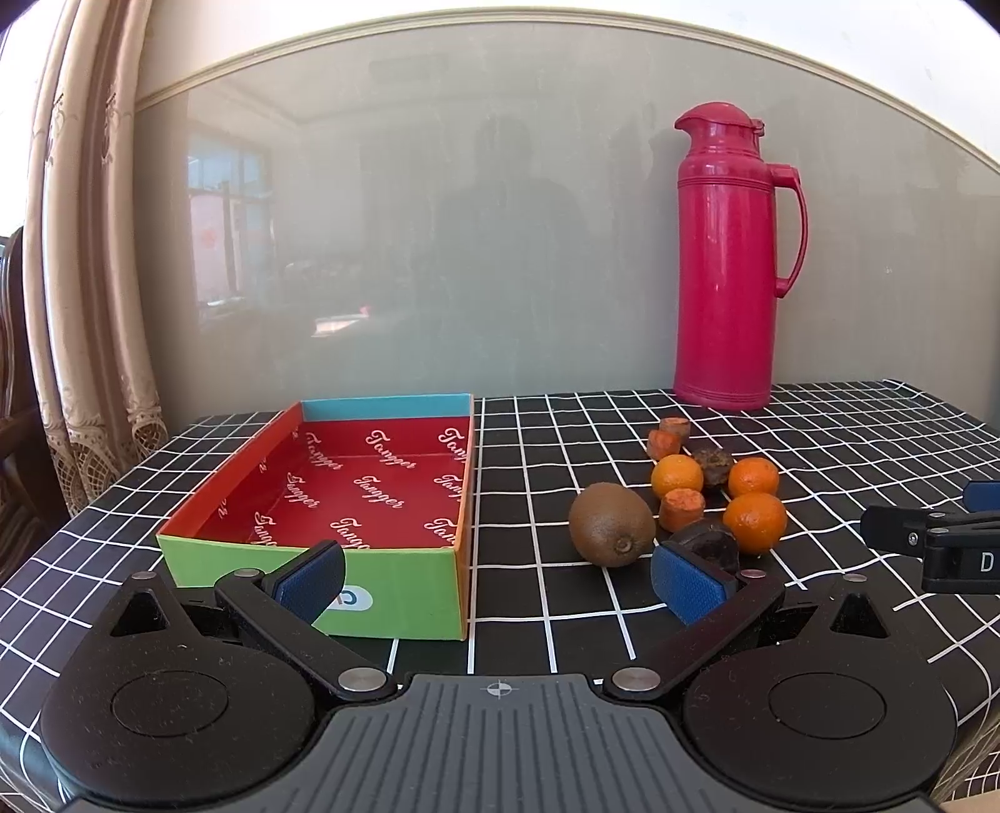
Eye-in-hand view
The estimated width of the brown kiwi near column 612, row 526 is 4.9 centimetres.
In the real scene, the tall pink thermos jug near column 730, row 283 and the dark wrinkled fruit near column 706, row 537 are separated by 37.6 centimetres, point to point.
